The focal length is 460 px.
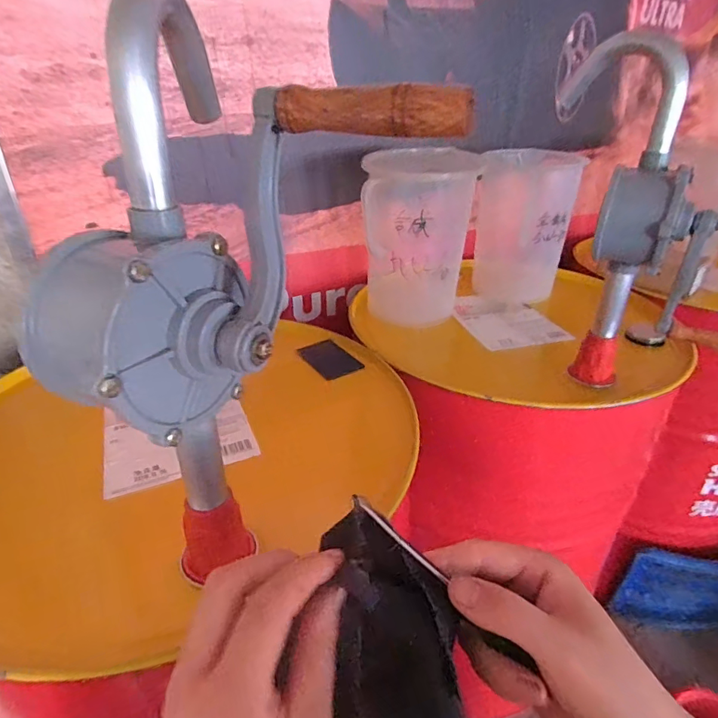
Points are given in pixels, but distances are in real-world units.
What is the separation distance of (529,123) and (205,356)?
108.4 cm

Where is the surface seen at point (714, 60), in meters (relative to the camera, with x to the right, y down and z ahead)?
(1.032, -0.865, 1.330)

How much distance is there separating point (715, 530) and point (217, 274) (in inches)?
53.48

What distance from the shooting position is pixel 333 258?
96.5 centimetres

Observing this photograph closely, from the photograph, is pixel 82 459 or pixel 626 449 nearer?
pixel 82 459

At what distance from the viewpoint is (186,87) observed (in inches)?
12.81

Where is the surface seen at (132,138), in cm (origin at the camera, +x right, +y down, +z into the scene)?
(-12.0, -11.7, 24.3)

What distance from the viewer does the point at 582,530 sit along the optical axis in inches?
34.91

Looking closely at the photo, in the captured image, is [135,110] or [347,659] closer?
[135,110]

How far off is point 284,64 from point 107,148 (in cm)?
31.4

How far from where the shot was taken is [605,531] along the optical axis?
2.908 ft

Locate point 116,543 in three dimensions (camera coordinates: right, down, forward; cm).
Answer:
(-28.5, 21.8, 54.0)

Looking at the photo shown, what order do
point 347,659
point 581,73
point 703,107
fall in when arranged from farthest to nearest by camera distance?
1. point 703,107
2. point 581,73
3. point 347,659

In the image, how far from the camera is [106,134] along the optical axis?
0.69 meters

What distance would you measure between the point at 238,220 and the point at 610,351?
639 millimetres

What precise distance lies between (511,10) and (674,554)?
1341mm

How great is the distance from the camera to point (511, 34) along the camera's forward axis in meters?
0.96

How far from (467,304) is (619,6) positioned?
821 millimetres

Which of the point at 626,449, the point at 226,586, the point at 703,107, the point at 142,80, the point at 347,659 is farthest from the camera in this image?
the point at 703,107

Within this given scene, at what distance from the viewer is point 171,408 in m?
0.27

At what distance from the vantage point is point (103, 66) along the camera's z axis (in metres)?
0.65

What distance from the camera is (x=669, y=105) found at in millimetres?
486

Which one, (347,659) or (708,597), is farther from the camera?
(708,597)
